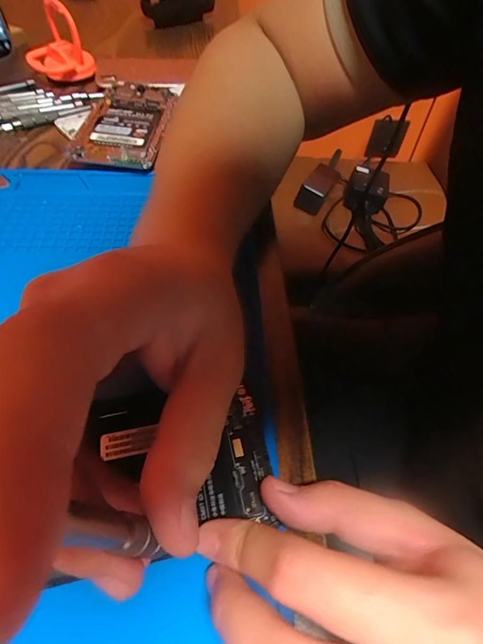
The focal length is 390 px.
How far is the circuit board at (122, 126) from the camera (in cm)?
35.4
